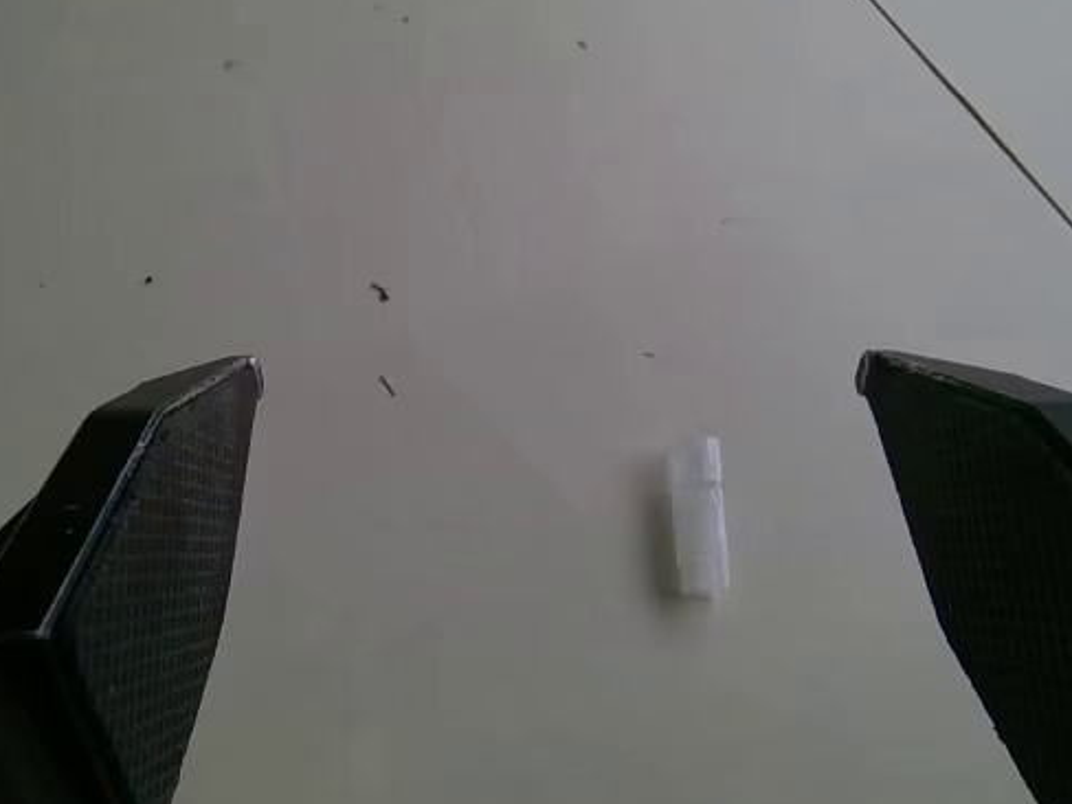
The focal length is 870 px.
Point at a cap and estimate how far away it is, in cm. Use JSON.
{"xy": [693, 517], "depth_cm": 17.3}
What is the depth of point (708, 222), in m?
0.215
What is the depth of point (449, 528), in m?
0.167
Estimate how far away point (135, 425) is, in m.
0.072
